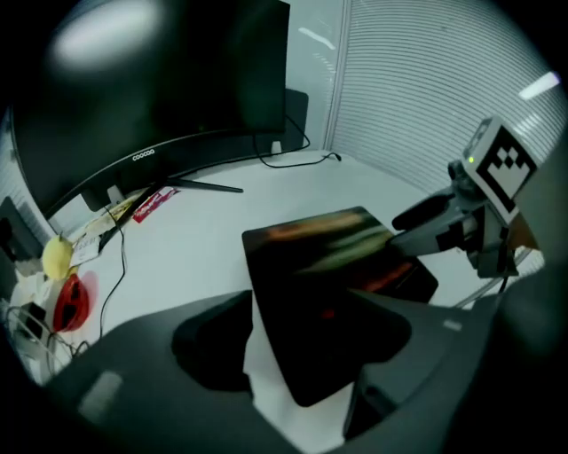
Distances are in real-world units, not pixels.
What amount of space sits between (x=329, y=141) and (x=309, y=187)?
55.7 cm

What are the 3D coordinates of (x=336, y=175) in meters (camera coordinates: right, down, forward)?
(0.150, -0.157, 0.380)

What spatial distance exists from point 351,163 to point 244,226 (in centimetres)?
53.9

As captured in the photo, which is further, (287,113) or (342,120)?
(342,120)

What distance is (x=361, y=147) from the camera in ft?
1.813

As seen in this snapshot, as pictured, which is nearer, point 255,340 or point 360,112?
point 255,340

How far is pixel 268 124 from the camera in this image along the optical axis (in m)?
0.279

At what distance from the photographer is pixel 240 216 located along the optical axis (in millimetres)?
201

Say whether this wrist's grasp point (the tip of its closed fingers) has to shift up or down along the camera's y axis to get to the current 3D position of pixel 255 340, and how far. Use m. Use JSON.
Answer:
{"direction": "down", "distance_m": 0.047}

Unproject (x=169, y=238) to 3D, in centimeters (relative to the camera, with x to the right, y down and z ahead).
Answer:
(-16.5, 1.6, 15.0)

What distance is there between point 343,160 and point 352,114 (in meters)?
0.269

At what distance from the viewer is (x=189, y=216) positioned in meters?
0.185

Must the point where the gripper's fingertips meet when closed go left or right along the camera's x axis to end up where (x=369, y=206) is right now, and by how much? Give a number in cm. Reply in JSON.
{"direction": "right", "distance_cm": 17.5}

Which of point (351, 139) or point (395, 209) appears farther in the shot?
point (351, 139)

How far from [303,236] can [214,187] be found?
20.6cm

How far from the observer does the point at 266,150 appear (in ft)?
1.466

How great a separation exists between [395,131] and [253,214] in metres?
0.671

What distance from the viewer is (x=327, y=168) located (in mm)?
418

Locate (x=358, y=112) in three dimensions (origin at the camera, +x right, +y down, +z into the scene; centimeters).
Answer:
(33.8, -54.9, 48.2)

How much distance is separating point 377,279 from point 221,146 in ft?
1.514

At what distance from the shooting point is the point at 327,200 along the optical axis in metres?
0.266

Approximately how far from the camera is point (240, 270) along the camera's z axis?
13.9 cm

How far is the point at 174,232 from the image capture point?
6.24 inches

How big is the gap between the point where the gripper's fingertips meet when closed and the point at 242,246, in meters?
0.088

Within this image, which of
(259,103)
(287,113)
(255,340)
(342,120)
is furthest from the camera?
(342,120)

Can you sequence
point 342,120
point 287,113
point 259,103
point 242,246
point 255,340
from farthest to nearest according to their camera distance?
point 342,120, point 287,113, point 259,103, point 242,246, point 255,340

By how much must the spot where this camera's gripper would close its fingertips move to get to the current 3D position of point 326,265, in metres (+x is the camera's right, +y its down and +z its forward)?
(0.038, -0.007, 0.041)
